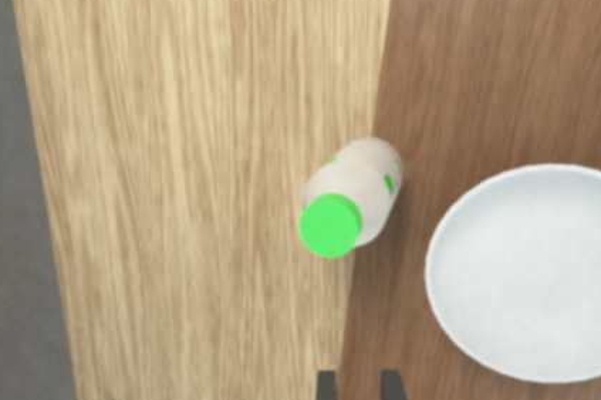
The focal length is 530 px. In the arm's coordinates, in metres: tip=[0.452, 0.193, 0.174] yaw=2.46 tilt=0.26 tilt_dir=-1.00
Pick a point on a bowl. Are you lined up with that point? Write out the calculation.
Bowl: pixel (554, 273)
Spot straight below the gripper: (414, 202)
Error right in the picture ~ 0.094 m
Error up in the picture ~ -0.042 m
Picture right, in the arm's axes = (cos(yaw), sin(yaw)) = (cos(2.46), sin(2.46)) = (-0.777, 0.630)
Picture up, in the arm's axes = (-sin(yaw), cos(yaw)) = (-0.630, -0.777)
Move = error right * picture right + error up * picture up = 0.094 * (-0.777, 0.630) + (-0.042) * (-0.630, -0.777) = (-0.047, 0.092) m
New position = tip + move = (0.452, 0.193) + (-0.047, 0.092) = (0.405, 0.285) m
Distance to move = sqrt((-0.047)**2 + 0.092**2) = 0.103 m
Lined up (within 0.02 m)? 0.103 >= 0.02, so no
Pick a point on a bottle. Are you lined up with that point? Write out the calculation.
Bottle: pixel (350, 197)
Spot straight below the gripper: (414, 202)
Error right in the picture ~ -0.024 m
Error up in the picture ~ 0.033 m
Picture right, in the arm's axes = (cos(yaw), sin(yaw)) = (cos(2.46), sin(2.46)) = (-0.777, 0.630)
Picture up, in the arm's axes = (-sin(yaw), cos(yaw)) = (-0.630, -0.777)
Move = error right * picture right + error up * picture up = -0.024 * (-0.777, 0.630) + 0.033 * (-0.630, -0.777) = (-0.002, -0.041) m
New position = tip + move = (0.452, 0.193) + (-0.002, -0.041) = (0.450, 0.152) m
Distance to move = sqrt((-0.002)**2 + (-0.041)**2) = 0.041 m
Lined up (within 0.02 m)? 0.041 >= 0.02, so no
